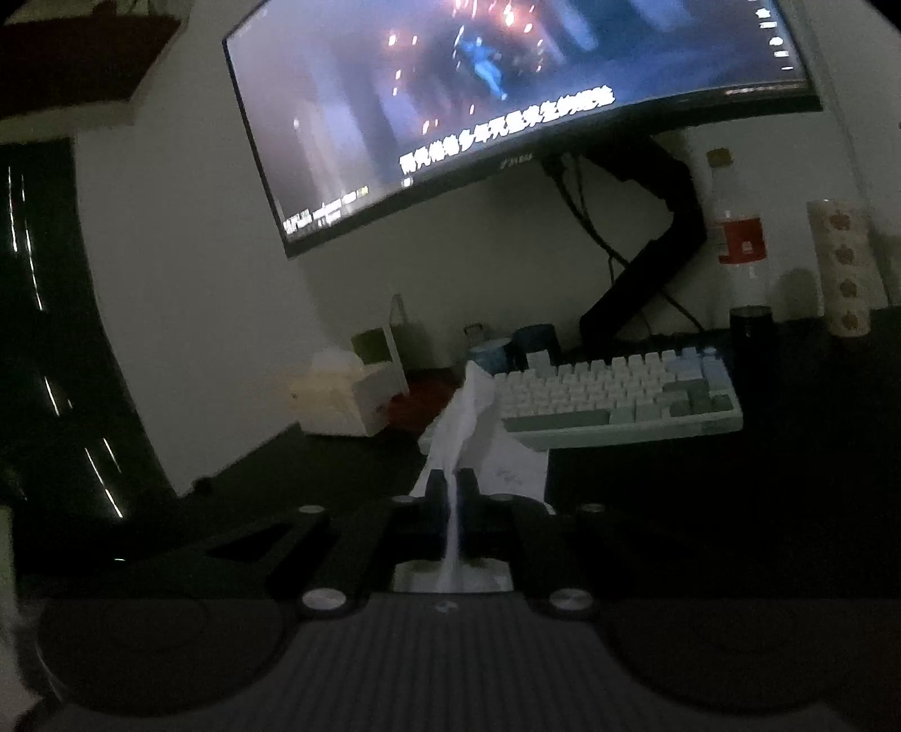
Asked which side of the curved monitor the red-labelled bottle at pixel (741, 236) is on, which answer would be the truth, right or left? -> right
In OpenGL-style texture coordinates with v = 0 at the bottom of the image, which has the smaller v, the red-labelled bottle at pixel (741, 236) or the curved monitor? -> the red-labelled bottle
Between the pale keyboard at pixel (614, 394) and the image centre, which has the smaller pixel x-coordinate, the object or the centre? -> the centre
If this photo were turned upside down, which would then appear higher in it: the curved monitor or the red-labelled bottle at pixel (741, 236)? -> the red-labelled bottle
